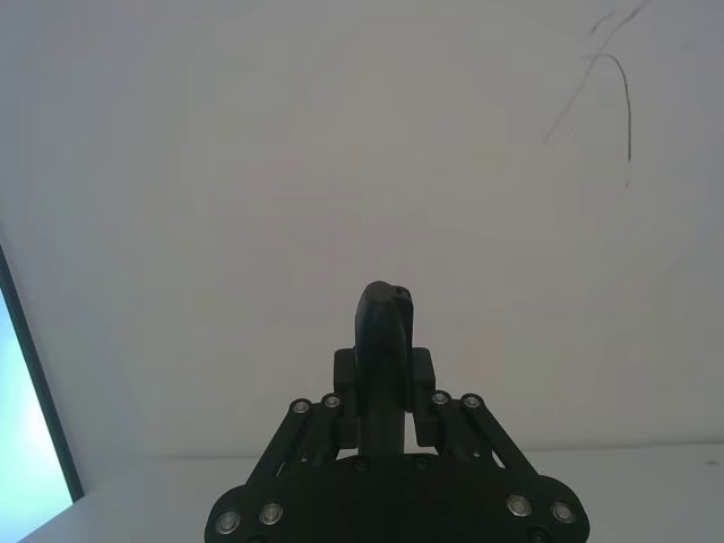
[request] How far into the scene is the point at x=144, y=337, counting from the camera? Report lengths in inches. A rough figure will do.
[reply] 26
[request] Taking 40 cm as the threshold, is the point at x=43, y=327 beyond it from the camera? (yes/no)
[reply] Yes
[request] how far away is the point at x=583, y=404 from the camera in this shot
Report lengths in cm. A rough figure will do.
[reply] 48
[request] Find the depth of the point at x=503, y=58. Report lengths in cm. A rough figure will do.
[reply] 43
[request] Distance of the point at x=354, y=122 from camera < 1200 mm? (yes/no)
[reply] Yes
